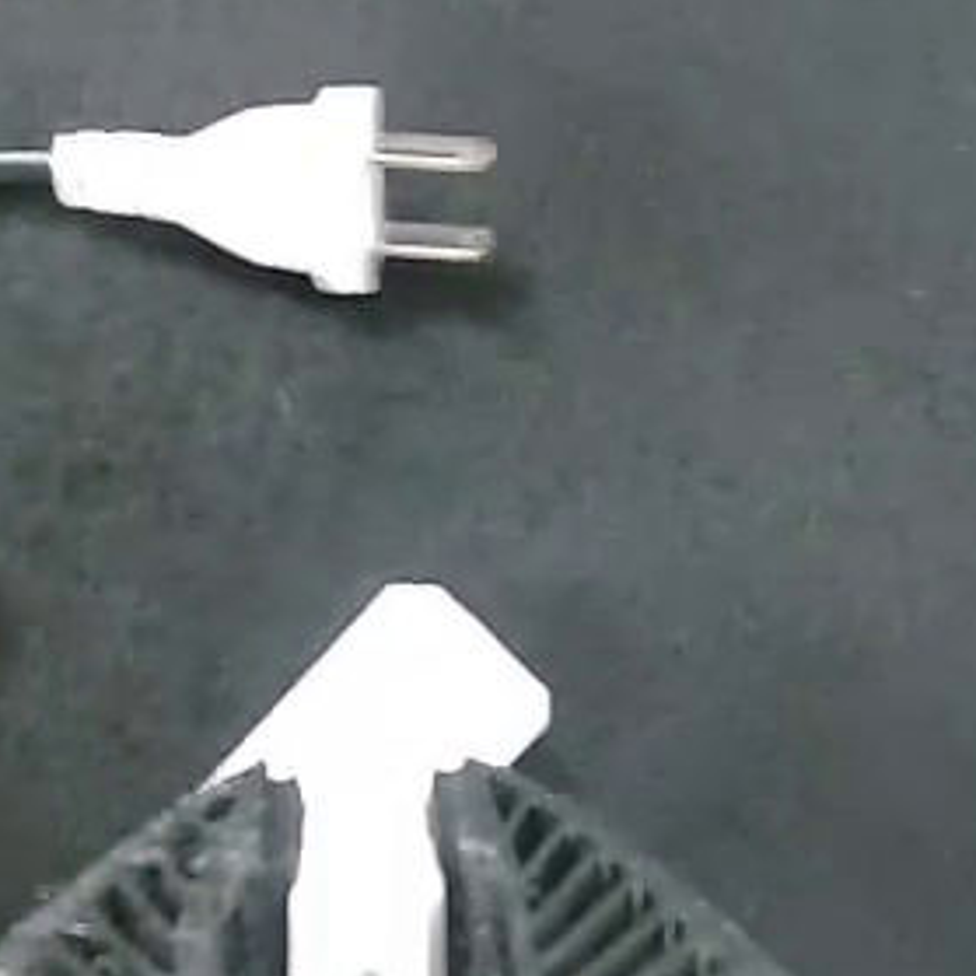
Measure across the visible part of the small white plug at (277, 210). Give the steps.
Actual span ≈ 2.0 cm
Opposite edges: (266, 106), (284, 269)
Span in the image = √((284 − 266)² + (269 − 106)²) = 164 px
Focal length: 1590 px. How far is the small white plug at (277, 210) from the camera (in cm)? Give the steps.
Distance from the camera = focal length × actual span ÷ span in the image = 1590 × 2.0 ÷ 164 = 19.4 cm
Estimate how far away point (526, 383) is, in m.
0.205
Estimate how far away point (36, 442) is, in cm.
19.9
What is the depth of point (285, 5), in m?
0.216
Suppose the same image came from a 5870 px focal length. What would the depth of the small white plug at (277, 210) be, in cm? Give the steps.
Distance from the camera = focal length × actual span ÷ span in the image = 5870 × 2.0 ÷ 164 = 71.6 cm
